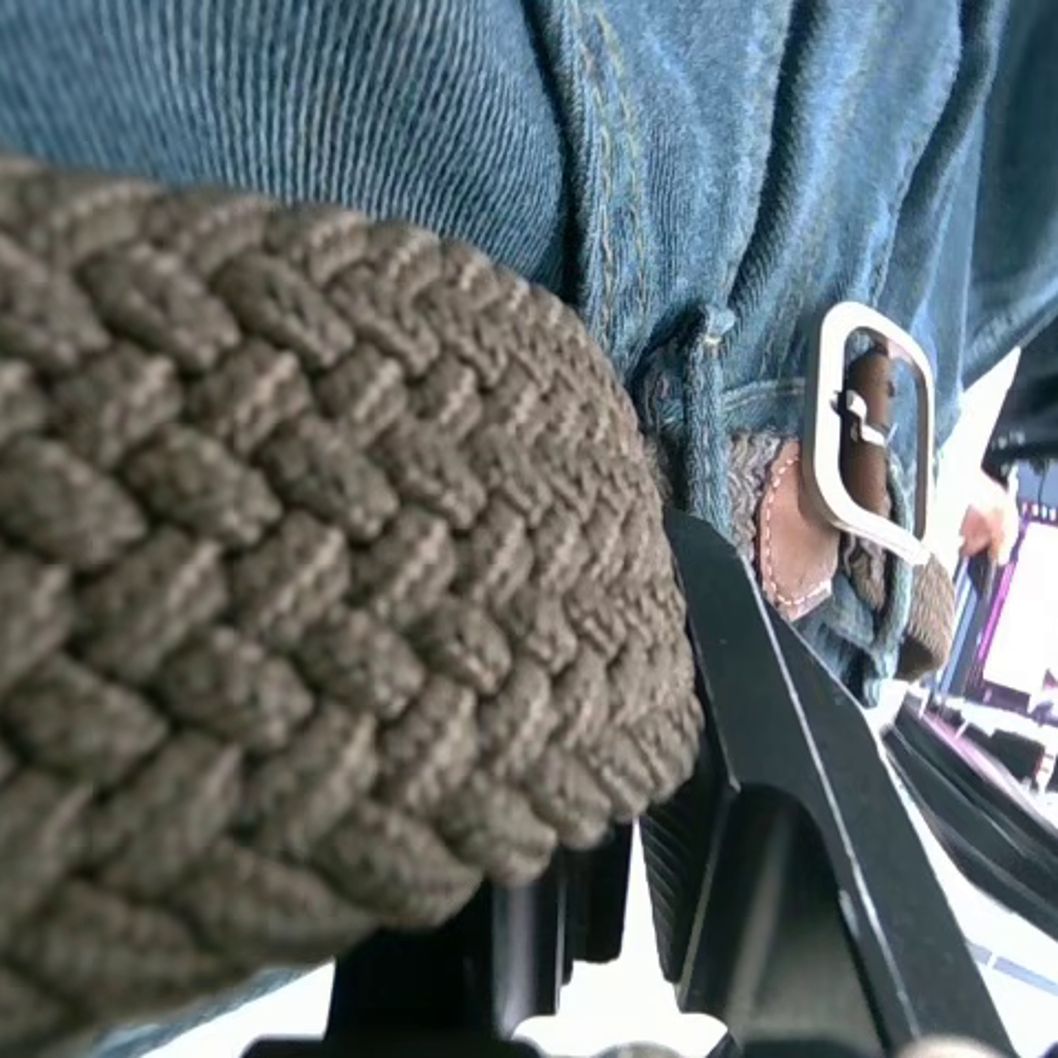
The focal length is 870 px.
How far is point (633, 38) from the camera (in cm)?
9.3
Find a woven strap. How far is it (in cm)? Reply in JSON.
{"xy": [71, 450], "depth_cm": 4.5}
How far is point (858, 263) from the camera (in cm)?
13.9
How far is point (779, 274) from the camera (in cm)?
12.5
